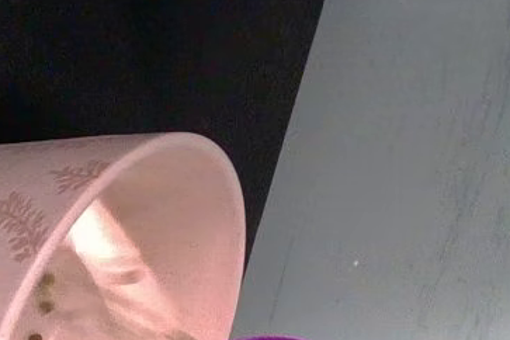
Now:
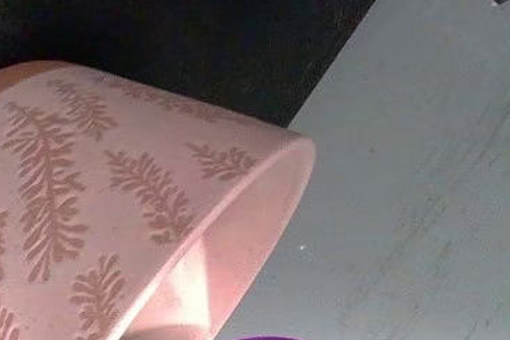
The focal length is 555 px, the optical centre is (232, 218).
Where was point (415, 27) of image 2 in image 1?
[391, 16]
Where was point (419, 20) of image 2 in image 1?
[392, 9]
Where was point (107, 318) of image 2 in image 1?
out of view
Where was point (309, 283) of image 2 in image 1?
[375, 294]
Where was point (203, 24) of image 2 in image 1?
[121, 77]
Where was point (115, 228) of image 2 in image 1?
out of view
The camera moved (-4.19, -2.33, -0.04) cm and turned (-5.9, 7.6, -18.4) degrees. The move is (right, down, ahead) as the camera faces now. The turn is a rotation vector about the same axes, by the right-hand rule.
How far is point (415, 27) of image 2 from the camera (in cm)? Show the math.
In image 1: (391, 16)
Lens distortion: small
With the camera's turn undone = (391, 16) rotated by (5.9, -7.6, 18.4) degrees = (384, 8)
Parallax in x = 384 - 415 = -31 px
Pixels from centre = 384 - 232 = 152 px
Depth = (focal length · move right - pixels from centre · move ahead) / parallax = (555 · (-4.19) - 152 · (-0.04)) / (-31) = (-2325.45 - (-6.08)) / (-31) = -2319.37 / (-31) = 74.8 cm
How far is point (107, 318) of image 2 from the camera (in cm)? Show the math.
In image 1: out of view, so can't triangulate
Depth ≈ 10.0 cm
